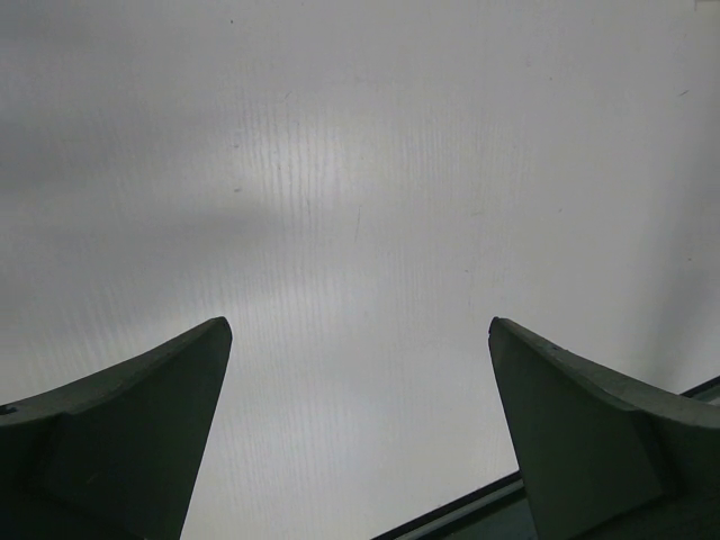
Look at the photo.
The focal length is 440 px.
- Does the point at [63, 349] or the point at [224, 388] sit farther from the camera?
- The point at [224, 388].
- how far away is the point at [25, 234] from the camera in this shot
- 20.7 cm.
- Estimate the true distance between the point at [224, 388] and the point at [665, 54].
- 41.7 cm.
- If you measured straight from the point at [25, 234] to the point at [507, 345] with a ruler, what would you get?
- 22.0 cm.
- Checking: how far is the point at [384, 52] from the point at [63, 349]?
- 23.9 cm.
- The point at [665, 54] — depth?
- 34.9 cm.
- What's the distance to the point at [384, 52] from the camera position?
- 25.3 cm.
